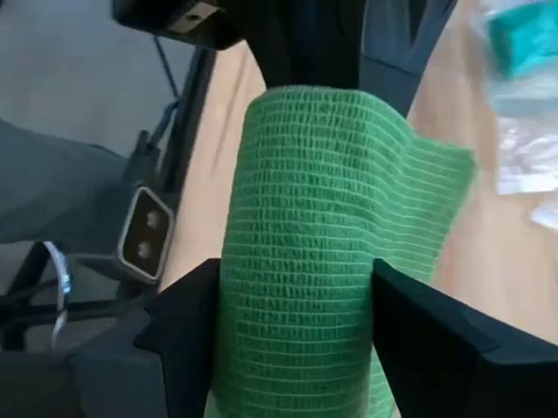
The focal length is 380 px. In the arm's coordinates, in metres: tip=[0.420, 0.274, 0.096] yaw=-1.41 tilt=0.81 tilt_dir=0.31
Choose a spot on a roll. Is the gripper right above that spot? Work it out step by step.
Roll: pixel (288, 338)
Spot straight below the gripper: (296, 274)
Error right in the picture ~ 0.000 m
Error up in the picture ~ -0.021 m
Picture right, in the arm's axes = (cos(yaw), sin(yaw)) = (cos(-1.41), sin(-1.41)) = (0.160, -0.987)
Picture up, in the arm's axes = (-sin(yaw), cos(yaw)) = (0.987, 0.160)
Move = error right * picture right + error up * picture up = 0.000 * (0.160, -0.987) + (-0.021) * (0.987, 0.160) = (-0.021, -0.003) m
New position = tip + move = (0.420, 0.274) + (-0.021, -0.003) = (0.399, 0.271) m
Distance to move = sqrt((-0.021)**2 + (-0.003)**2) = 0.021 m
Lined up (within 0.02 m)? 0.021 >= 0.02, so no
